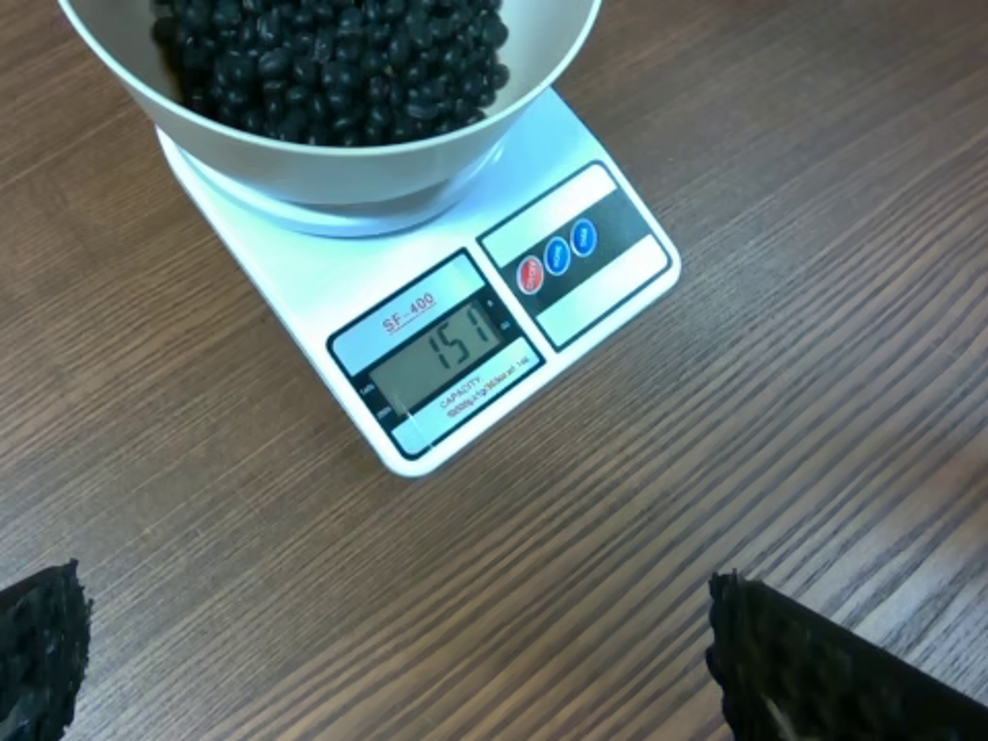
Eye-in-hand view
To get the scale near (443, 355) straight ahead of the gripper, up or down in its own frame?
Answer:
Down
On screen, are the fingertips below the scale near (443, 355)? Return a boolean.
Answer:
True
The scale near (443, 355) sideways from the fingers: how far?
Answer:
Right by 1.1 cm
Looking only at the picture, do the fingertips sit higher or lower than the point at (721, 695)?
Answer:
Higher
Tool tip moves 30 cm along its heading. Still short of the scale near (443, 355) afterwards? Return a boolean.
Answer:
False
